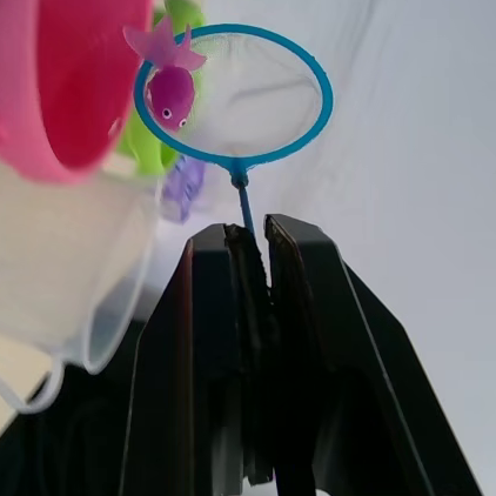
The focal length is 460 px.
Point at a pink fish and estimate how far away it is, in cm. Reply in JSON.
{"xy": [169, 91], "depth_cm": 16.1}
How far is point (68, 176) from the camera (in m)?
0.169
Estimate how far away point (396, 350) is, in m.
0.063
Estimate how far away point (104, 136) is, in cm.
18.4
